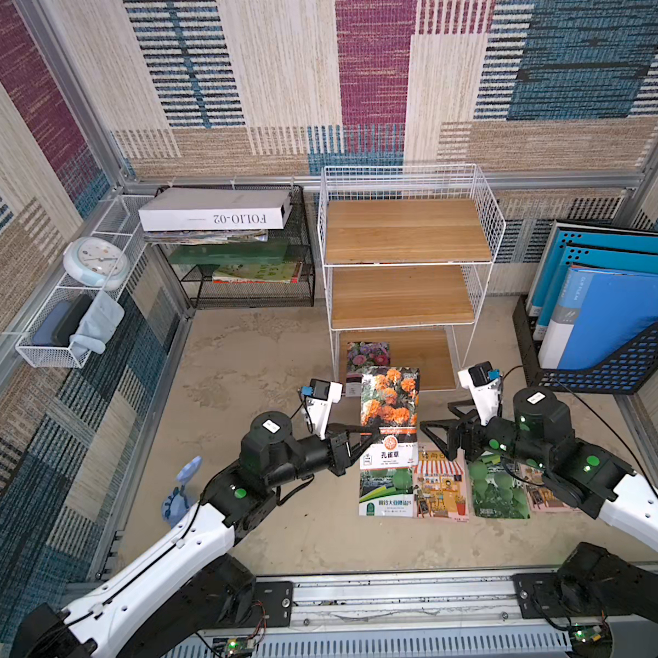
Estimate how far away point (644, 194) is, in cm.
97.5
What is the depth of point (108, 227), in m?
0.89
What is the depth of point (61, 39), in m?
0.75
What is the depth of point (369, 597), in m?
0.77
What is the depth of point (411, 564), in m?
0.79
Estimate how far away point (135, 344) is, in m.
1.02
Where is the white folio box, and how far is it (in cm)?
(165, 208), 84.1 cm
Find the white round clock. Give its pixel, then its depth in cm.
(97, 262), 76.5 cm
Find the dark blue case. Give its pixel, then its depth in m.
(62, 320), 0.662 m
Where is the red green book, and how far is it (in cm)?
(276, 272), 102.8 cm
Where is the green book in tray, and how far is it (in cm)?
(272, 253), 103.3 cm
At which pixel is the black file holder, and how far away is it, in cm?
(626, 367), 94.0 cm
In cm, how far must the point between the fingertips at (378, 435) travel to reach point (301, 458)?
14.4
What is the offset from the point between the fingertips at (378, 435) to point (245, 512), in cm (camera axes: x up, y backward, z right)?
-6.6, 16.1, -17.8
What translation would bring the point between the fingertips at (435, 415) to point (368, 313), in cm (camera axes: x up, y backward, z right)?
19.0, -13.5, -11.7
